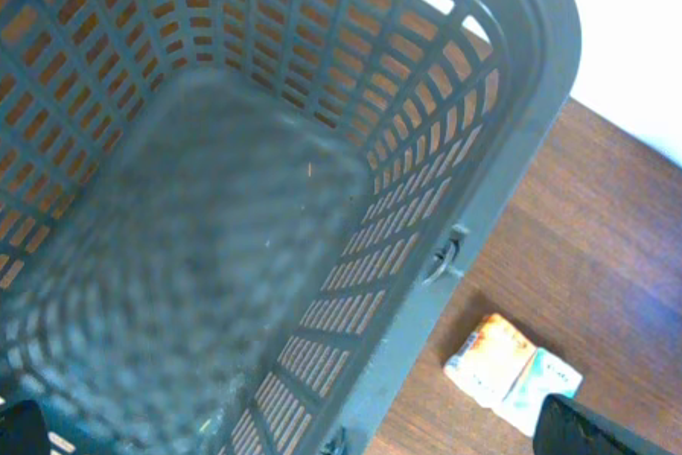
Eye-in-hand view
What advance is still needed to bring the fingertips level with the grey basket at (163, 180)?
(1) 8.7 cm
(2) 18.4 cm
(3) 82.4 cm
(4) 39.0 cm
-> 4
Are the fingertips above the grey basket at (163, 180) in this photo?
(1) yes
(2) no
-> 2
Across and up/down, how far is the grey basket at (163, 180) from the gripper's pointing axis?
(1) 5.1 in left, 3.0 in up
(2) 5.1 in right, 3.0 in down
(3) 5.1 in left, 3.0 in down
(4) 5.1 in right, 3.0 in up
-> 3
